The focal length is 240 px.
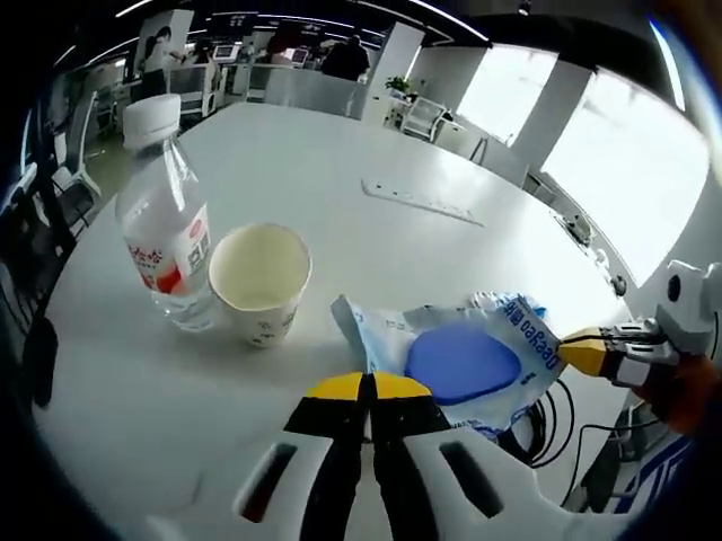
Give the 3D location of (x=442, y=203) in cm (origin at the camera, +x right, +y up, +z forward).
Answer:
(16.2, 14.2, 48.7)

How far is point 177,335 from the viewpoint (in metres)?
0.150

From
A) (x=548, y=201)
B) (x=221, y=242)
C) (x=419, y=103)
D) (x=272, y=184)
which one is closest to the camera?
(x=221, y=242)

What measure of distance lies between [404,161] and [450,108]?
4299 millimetres

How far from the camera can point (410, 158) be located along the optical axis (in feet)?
2.094

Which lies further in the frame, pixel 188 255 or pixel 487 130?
pixel 487 130

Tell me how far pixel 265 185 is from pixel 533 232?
76.5 centimetres

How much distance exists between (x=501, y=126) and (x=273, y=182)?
3660mm

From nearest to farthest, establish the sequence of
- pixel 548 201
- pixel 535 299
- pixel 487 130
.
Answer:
1. pixel 535 299
2. pixel 548 201
3. pixel 487 130

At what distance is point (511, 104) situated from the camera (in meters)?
2.373

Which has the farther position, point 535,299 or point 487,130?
point 487,130

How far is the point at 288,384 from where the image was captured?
0.165 meters

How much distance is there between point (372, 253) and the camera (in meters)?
0.301

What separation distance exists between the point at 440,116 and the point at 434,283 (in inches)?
126.05

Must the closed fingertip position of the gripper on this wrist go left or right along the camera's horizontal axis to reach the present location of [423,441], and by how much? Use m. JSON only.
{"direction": "right", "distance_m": 0.018}

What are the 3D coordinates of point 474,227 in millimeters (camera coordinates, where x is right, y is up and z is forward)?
(226, 89, 467)

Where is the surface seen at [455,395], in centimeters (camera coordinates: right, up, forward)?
(6.2, -9.0, 14.6)

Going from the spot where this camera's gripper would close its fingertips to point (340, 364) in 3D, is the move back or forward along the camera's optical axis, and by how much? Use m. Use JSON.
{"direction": "forward", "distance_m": 0.067}

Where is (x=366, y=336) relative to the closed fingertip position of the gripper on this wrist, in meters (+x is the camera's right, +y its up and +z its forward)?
(0.001, 0.008, 0.022)

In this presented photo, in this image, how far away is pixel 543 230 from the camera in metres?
0.727

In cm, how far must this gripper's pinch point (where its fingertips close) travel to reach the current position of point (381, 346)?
3.3

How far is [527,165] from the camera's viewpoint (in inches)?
50.52

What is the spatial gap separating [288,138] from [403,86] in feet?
10.598

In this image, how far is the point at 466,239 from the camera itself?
1.361 feet

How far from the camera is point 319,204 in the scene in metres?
0.335

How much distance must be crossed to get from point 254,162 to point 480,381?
0.453 metres

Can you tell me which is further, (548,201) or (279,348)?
(548,201)
